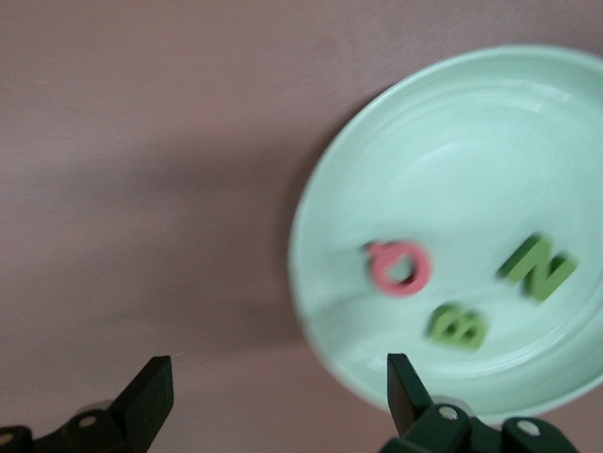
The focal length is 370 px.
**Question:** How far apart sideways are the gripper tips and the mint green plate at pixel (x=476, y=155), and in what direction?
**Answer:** Probably 4.0 in to the right.

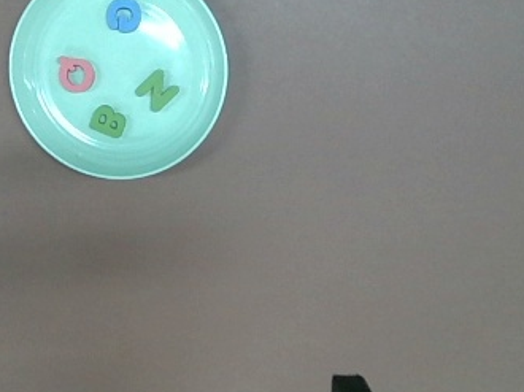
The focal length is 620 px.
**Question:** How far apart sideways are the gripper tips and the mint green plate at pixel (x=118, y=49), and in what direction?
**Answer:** Probably 2.1 in to the left.

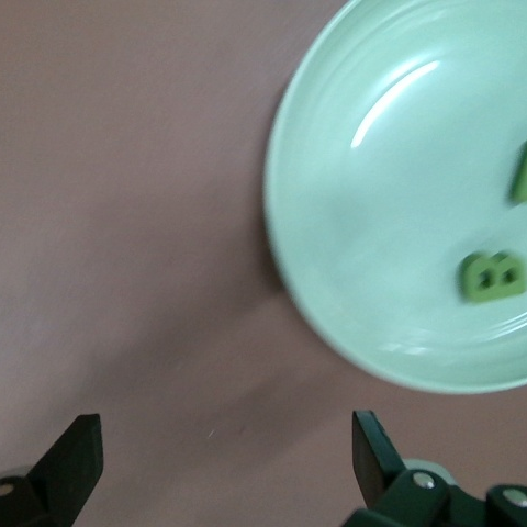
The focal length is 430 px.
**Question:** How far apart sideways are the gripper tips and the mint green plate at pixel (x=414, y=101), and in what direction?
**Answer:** Probably 3.4 in to the right.

